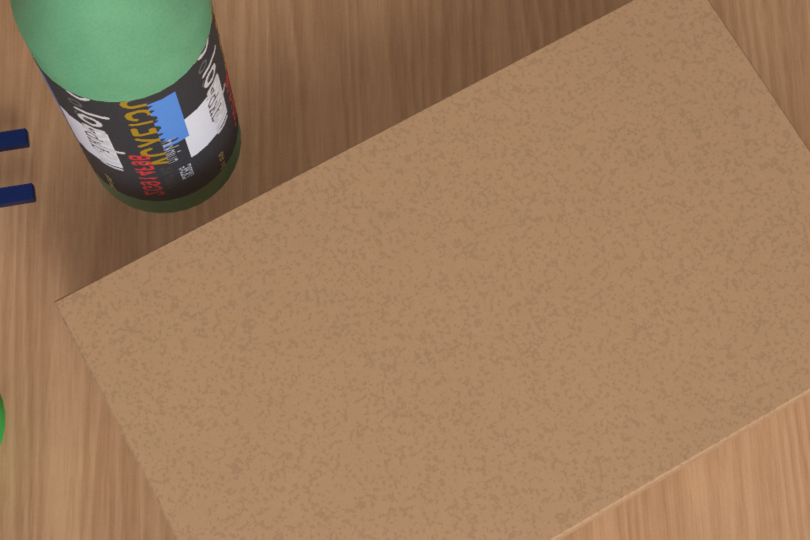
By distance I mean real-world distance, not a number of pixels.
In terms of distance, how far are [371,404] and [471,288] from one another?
0.172 ft

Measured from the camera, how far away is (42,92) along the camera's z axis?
57.7 centimetres

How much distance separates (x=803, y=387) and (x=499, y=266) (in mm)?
110

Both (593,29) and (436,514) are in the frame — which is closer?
(436,514)

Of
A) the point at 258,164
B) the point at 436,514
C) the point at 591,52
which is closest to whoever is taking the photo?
the point at 436,514

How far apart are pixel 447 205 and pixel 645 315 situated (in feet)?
0.254

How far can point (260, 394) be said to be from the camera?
49.7cm

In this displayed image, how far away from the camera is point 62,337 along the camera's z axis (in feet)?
1.809

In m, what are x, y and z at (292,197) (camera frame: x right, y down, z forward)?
(-0.039, -0.025, 0.515)

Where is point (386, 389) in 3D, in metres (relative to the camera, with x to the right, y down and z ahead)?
(-0.006, 0.040, 0.498)

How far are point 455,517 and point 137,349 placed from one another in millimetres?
120

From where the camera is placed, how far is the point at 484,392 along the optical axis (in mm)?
499

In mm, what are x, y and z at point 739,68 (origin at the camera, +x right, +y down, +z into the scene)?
(119, -72, 533)

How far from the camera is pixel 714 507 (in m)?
0.541

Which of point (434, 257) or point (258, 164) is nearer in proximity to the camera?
point (434, 257)

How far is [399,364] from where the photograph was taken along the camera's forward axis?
0.501 meters

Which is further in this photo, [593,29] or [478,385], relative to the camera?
[593,29]

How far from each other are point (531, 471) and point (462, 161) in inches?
4.34

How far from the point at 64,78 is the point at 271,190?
9.3 centimetres

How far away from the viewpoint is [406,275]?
1.670ft

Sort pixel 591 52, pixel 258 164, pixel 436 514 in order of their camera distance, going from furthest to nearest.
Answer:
pixel 258 164
pixel 591 52
pixel 436 514

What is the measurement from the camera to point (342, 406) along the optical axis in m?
0.496

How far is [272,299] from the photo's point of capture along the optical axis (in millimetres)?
506
